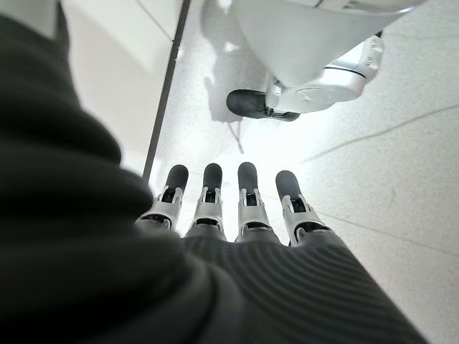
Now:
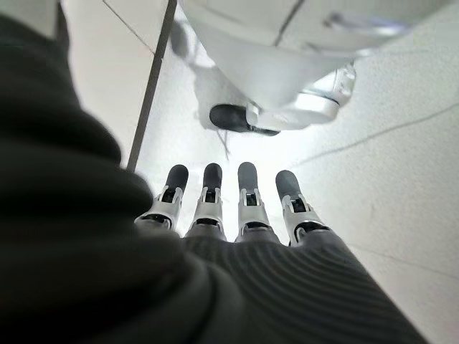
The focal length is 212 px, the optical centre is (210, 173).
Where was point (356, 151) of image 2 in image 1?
[377, 134]
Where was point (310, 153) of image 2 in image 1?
[329, 137]
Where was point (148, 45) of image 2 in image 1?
[166, 31]
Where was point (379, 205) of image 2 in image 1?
[400, 189]
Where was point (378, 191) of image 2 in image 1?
[399, 175]
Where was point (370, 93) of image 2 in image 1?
[393, 73]
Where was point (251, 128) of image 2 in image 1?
[269, 114]
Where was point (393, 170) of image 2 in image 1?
[416, 154]
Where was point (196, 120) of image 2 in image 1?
[212, 109]
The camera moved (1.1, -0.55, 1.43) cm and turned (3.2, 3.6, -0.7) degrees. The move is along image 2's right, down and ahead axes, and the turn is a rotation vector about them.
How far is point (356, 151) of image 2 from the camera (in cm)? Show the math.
In image 1: (377, 134)
Lens distortion: small
Corrected for the turn = (377, 134) rotated by (-3.2, -3.6, 0.7) degrees = (356, 149)
Disparity in y = 149 - 151 = -2 px, too small to triangulate
Depth ~ 47.6 cm
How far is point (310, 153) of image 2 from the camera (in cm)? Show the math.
In image 1: (329, 137)
Lens distortion: small
Corrected for the turn = (329, 137) rotated by (-3.2, -3.6, 0.7) degrees = (312, 151)
Disparity in x = 312 - 310 = 2 px, too small to triangulate
Depth ~ 49.2 cm
